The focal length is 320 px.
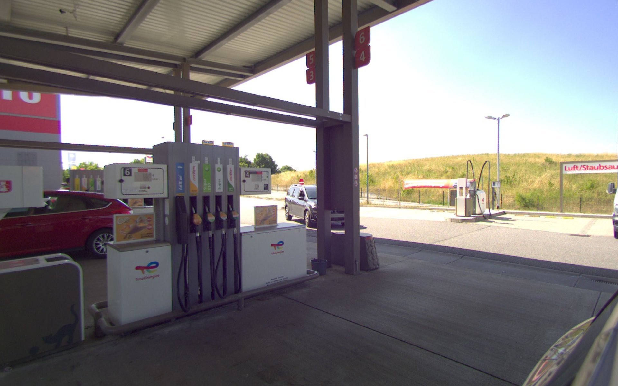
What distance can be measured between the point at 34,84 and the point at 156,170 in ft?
4.85

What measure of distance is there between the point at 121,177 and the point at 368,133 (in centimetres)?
2167

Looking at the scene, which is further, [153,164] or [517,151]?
[517,151]

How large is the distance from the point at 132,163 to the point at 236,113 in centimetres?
186

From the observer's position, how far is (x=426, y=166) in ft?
166

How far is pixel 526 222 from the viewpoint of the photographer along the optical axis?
12.9 metres

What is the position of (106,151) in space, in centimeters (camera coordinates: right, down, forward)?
(-603, -109, 972)

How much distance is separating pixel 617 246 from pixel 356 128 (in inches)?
306

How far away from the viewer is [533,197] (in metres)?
31.3

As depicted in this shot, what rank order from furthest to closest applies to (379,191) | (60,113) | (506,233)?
(379,191), (60,113), (506,233)

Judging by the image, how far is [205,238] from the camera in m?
9.74

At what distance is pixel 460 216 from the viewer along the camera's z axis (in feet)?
44.5

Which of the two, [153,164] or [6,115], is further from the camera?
[6,115]

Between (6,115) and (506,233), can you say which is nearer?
(506,233)

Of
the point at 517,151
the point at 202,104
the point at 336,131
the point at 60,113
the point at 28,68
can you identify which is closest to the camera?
the point at 28,68

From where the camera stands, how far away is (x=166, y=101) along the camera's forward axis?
4.10 meters

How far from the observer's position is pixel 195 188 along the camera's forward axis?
151 inches

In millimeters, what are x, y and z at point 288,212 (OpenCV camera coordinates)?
(-768, 1057, 15005)

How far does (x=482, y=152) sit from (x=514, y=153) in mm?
6405

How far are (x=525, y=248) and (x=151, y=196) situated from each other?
8492mm

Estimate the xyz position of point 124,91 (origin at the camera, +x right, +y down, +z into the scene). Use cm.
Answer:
(-212, -111, 374)

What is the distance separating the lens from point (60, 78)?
131 inches

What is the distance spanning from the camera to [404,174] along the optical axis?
5091cm
